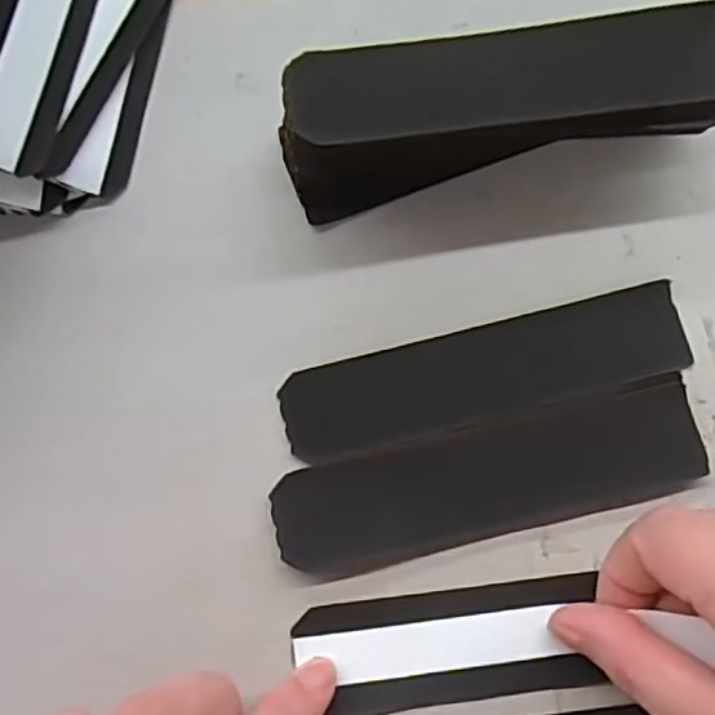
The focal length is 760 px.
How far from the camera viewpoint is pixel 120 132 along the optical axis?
27.2 centimetres

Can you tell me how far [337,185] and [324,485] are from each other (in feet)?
0.335

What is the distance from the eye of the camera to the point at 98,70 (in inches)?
10.60

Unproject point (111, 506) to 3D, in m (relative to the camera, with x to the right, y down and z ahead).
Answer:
(-0.084, 0.051, 0.260)

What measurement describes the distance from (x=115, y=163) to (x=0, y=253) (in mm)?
51

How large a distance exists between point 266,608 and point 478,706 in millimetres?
73

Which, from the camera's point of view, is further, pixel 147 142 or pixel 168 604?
pixel 147 142

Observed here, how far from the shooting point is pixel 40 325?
0.267 metres

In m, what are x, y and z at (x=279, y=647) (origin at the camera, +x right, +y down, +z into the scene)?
(-0.024, 0.090, 0.235)

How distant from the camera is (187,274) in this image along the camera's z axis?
0.264m

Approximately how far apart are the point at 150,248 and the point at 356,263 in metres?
0.073

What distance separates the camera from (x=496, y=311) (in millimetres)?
264

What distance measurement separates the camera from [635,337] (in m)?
0.265

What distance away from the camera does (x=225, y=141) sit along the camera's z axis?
275 mm

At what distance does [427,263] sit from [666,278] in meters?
0.084

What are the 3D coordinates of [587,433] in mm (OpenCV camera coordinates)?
(78, 26, 257)

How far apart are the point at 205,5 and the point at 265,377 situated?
14.7 centimetres

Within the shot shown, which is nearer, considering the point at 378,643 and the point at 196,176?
the point at 378,643

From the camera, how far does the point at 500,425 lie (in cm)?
25.8

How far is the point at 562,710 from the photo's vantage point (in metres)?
0.235

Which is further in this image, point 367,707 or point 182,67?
point 182,67
